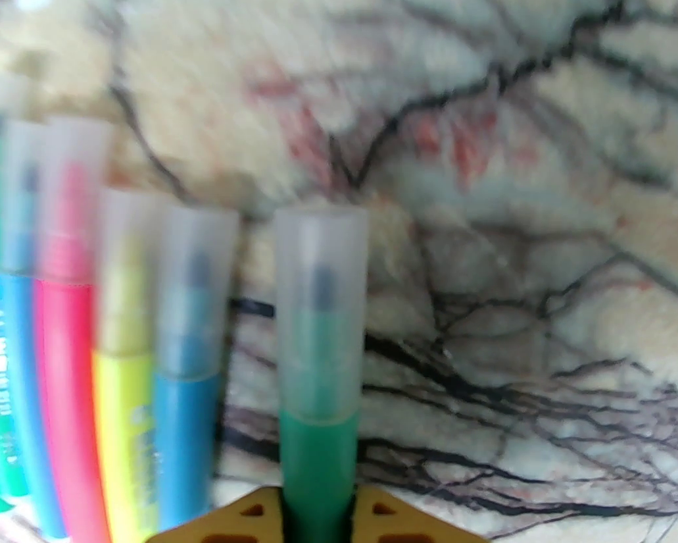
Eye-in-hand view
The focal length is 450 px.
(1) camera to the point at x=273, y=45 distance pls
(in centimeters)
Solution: 8.4
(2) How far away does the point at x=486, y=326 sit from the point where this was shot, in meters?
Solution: 0.098
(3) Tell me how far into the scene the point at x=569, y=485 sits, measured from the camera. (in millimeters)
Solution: 110
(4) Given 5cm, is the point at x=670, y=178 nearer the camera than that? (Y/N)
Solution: N
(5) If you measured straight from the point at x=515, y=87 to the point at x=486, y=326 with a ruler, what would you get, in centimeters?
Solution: 5.5
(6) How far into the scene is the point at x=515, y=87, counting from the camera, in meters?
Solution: 0.086
